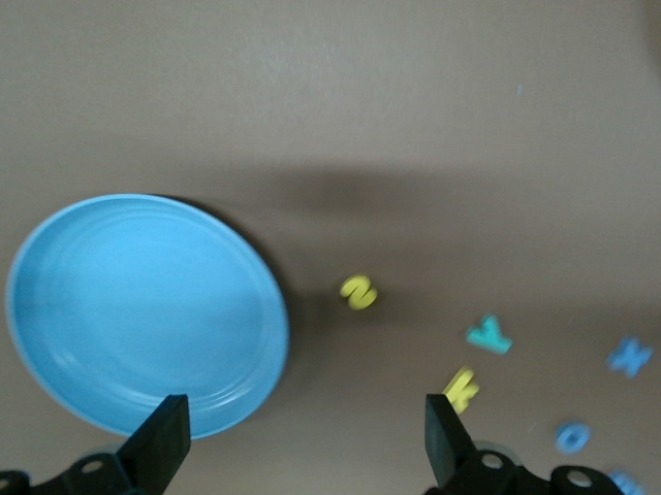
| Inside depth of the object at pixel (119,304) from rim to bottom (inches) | 0.6 |
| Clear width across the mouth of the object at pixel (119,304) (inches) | 7.4 |
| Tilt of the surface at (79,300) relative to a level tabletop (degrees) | 9 |
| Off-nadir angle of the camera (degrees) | 16 |
